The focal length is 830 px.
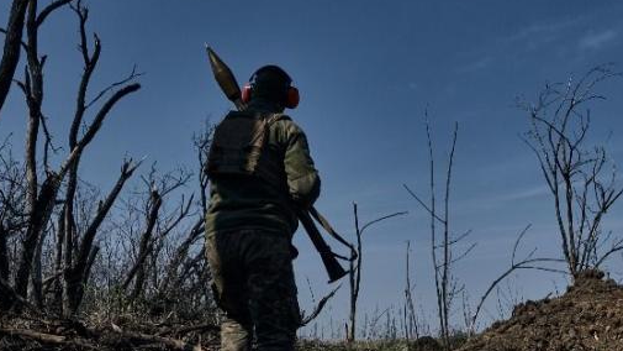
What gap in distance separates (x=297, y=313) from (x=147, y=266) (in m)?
6.09

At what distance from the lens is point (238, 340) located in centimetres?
535

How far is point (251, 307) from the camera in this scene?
5165mm

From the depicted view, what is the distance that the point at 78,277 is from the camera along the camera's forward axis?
29.7 ft

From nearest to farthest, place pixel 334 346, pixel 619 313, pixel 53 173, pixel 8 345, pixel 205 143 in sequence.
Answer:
pixel 619 313, pixel 8 345, pixel 53 173, pixel 334 346, pixel 205 143

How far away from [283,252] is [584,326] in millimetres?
1863

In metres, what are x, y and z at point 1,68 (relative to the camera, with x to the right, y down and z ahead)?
(-2.79, -0.96, 7.28)

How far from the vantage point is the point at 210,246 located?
17.6 ft

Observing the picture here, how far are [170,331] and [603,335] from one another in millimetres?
3947

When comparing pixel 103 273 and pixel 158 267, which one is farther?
pixel 103 273

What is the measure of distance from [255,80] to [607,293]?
267cm

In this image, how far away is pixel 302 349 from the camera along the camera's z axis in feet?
30.1

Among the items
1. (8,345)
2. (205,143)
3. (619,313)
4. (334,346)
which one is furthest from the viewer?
(205,143)

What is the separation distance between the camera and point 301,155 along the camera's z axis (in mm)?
5263

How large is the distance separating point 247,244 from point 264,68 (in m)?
1.28

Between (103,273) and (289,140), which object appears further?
(103,273)

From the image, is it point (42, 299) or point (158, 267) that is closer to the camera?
point (42, 299)

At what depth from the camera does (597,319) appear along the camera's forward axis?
5.21 m

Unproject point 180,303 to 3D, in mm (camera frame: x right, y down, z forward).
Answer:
(-1698, 1653, 10711)

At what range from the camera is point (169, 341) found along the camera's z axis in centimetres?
705

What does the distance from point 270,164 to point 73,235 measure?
4.81 meters

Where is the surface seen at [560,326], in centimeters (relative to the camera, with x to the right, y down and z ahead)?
(151, 92, 525)

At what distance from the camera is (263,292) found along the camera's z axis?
16.8ft
